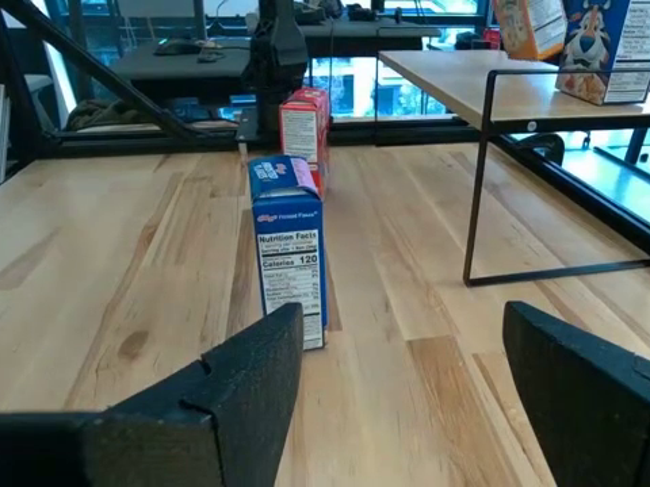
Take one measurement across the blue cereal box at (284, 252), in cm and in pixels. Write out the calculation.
True span ~ 4.0 cm
Opposite edges: (257, 255), (323, 249)
Span in the image = sqrt((323 - 257)**2 + (255 - 249)**2) = 66 px
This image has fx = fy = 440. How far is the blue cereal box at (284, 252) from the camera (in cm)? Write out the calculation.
Distance from the camera = focal length * true span / span in the image = 440 * 4.0 / 66 = 26.7 cm
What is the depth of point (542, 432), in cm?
8.7
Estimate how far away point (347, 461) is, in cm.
24.5
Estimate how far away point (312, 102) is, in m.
0.467
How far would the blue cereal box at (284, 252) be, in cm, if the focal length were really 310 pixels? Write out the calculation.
Distance from the camera = focal length * true span / span in the image = 310 * 4.0 / 66 = 18.8 cm
